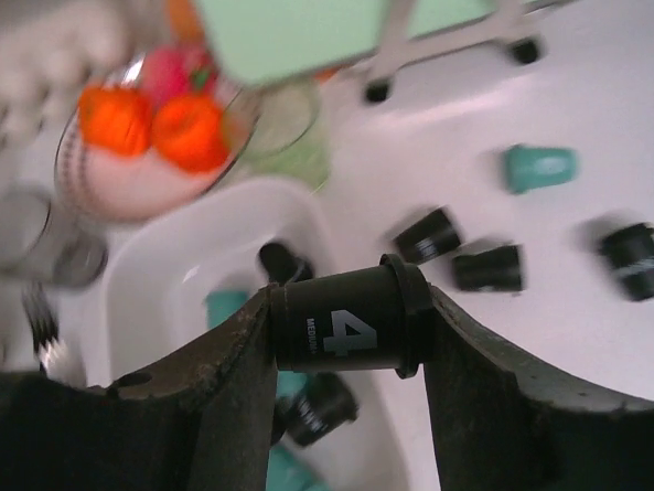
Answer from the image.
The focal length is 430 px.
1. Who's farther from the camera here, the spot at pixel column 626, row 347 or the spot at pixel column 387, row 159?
The spot at pixel column 387, row 159 is farther.
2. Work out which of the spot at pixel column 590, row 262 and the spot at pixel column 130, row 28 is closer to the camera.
The spot at pixel column 590, row 262 sits closer.
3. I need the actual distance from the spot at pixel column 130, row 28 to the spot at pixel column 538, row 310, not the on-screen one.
About 0.437m apart.
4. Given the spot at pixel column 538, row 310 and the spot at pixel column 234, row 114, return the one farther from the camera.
The more distant is the spot at pixel column 234, row 114.
